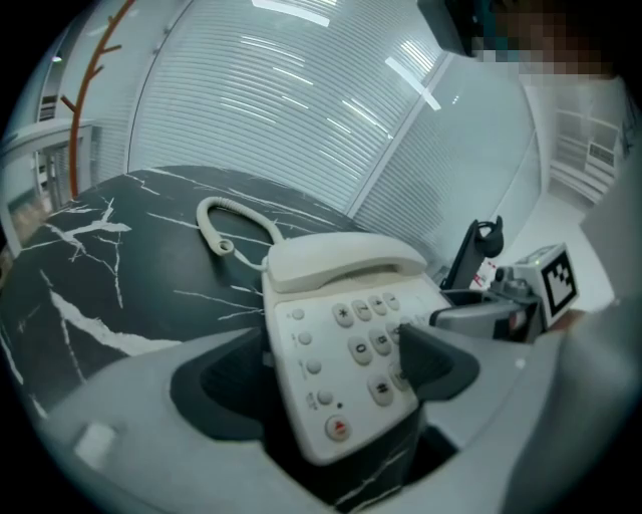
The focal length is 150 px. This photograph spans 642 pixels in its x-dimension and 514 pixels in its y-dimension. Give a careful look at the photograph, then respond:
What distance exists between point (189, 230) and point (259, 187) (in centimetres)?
27.8

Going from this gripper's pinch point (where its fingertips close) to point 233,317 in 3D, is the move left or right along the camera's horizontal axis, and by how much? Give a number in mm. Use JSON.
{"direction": "left", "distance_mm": 79}

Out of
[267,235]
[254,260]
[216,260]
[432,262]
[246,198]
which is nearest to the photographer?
[216,260]

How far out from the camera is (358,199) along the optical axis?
627 mm

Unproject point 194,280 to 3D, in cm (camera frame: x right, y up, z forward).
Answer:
(-11.1, -2.2, 10.6)

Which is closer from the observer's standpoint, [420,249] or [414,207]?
[414,207]

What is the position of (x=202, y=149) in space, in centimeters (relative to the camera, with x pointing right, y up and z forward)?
(-46.1, 40.4, 40.9)

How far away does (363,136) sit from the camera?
499mm

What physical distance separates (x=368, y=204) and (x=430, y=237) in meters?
0.535

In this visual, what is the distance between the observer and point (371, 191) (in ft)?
2.093

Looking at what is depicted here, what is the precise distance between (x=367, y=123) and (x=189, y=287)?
0.717 meters

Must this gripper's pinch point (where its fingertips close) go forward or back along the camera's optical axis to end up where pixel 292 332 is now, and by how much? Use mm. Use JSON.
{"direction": "back", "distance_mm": 19}

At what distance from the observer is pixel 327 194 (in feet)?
2.032

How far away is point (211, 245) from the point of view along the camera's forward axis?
0.131 m

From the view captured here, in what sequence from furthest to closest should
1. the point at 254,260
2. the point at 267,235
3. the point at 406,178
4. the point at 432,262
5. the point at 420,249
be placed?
the point at 432,262 → the point at 420,249 → the point at 406,178 → the point at 267,235 → the point at 254,260

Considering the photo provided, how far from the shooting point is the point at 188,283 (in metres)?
0.100

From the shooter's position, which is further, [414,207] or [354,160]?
[414,207]

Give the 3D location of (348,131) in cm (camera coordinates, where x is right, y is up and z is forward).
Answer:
(9.6, 48.1, 48.3)

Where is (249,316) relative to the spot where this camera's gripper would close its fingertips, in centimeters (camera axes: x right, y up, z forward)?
(-6.9, 0.3, 0.2)

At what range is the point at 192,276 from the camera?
0.107 m

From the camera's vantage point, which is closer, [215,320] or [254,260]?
[215,320]

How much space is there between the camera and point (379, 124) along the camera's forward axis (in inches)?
18.72

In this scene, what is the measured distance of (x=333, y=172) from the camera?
22.46 inches

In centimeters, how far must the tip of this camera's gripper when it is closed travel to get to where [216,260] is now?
12.9

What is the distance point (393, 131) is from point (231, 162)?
66.0cm

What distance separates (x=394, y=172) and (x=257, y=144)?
0.583m

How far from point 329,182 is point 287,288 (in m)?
0.587
